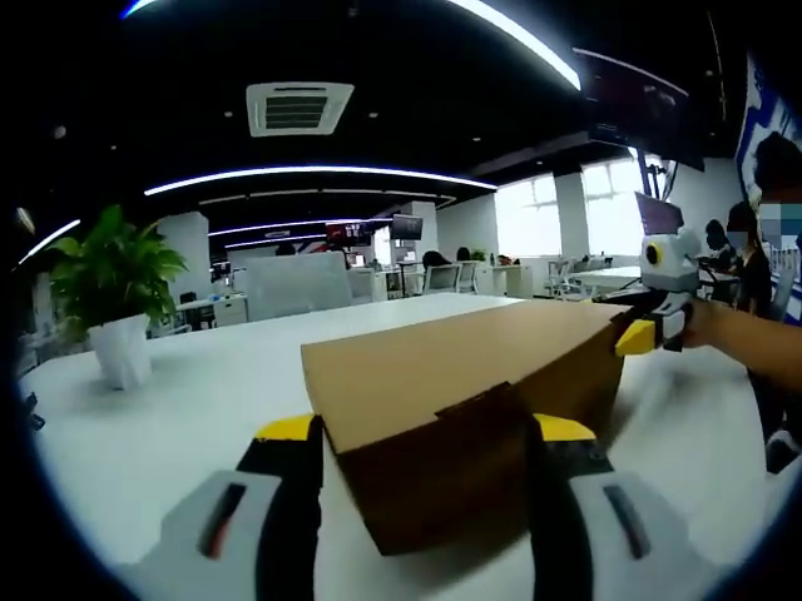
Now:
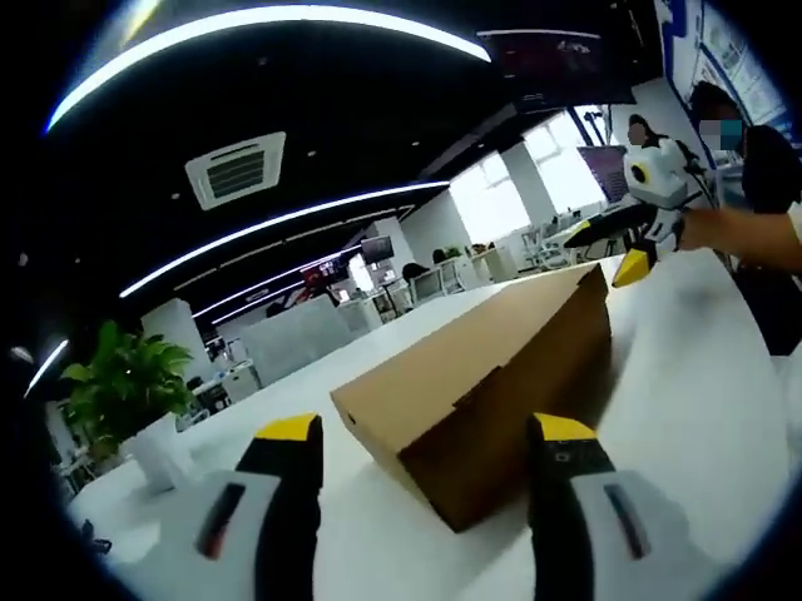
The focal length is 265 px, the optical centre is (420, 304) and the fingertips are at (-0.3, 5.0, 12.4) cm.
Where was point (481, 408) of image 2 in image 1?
[467, 426]
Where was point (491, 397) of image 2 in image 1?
[482, 418]
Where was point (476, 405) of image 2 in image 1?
[462, 422]
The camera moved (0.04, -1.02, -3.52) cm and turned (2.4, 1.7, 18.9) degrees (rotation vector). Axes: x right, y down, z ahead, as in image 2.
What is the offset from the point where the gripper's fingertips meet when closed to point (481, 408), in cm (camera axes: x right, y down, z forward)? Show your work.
Match in image 1: (467, 426)
Lens distortion: too large to triangulate
Depth ~ 14.0 cm
Right of the camera ~ 3.5 cm
Down from the camera ~ 6.0 cm
From the fingertips = (right, down, depth) - fingertips = (3.5, 6.0, 14.0) - (-0.3, 5.0, 12.4) = (3.8, 1.0, 1.6) cm
Between the fingers? no
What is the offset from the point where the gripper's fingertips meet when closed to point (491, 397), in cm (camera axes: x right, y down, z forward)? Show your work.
Match in image 1: (482, 418)
Lens distortion: too large to triangulate
Depth ~ 14.6 cm
Right of the camera ~ 4.2 cm
Down from the camera ~ 5.5 cm
From the fingertips = (right, down, depth) - fingertips = (4.2, 5.5, 14.6) - (-0.3, 5.0, 12.4) = (4.5, 0.5, 2.2) cm
Between the fingers? no
